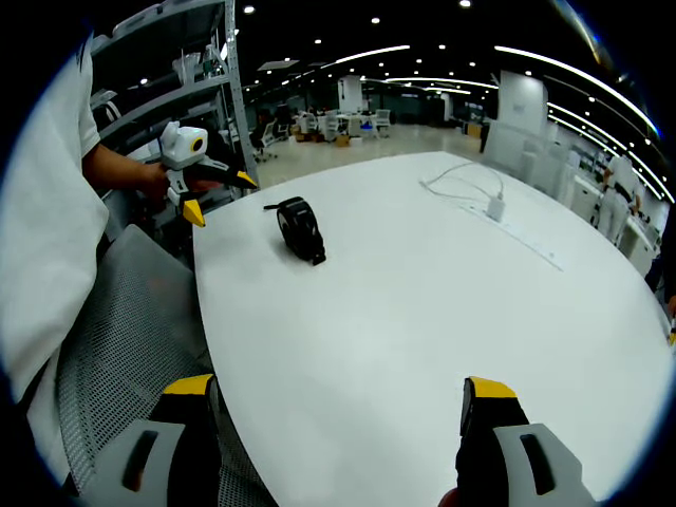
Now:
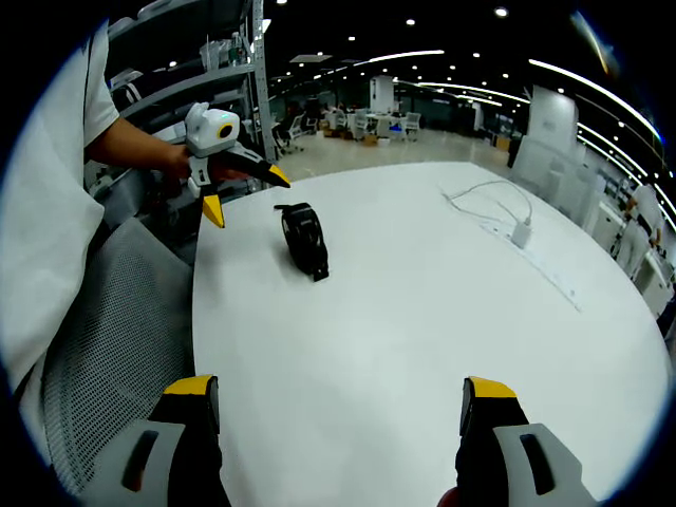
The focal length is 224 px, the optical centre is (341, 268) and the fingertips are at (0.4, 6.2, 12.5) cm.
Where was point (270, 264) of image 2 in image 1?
[270, 255]
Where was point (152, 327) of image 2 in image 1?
[161, 327]
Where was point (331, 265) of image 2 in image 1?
[327, 251]
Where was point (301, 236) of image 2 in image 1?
[299, 225]
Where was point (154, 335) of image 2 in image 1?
[164, 334]
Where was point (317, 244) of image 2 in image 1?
[313, 233]
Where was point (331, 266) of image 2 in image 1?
[327, 251]
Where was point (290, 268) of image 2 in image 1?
[289, 257]
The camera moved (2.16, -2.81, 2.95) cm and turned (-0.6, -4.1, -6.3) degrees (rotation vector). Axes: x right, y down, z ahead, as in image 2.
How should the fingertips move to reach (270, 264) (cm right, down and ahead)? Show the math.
Same point in image 1: (270, 255)
Lens distortion: small
Without the rotation = (270, 255) rotated by (0.6, 4.1, 6.3) degrees = (289, 246)
Disparity in x = 289 - 270 = 19 px
Pixels from centre = 289 - 341 = -52 px
Depth = (focal length × move right - pixels from centre × move ahead) / disparity = (224 × 2.16 - (-52) × 2.95) / 19 = (483.84 - (-153.4)) / 19 = 637.24 / 19 = 33.5 cm
Right of the camera ≈ -10.9 cm
Down from the camera ≈ -0.6 cm
From the fingertips = (right, down, depth) - fingertips = (-10.9, -0.6, 33.5) - (0.4, 6.2, 12.5) = (-11.3, -6.8, 21.0) cm
Would the fingertips close on that exact spot? no
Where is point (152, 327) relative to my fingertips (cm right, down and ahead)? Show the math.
Same point in image 1: (161, 327)
Lens distortion: too large to triangulate
Estimated depth ≈ 21.1 cm
Right of the camera ≈ -25.1 cm
Down from the camera ≈ 7.9 cm
From the fingertips = (right, down, depth) - fingertips = (-25.1, 7.9, 21.1) - (0.4, 6.2, 12.5) = (-25.5, 1.7, 8.6) cm
Would the fingertips close on that exact spot? no
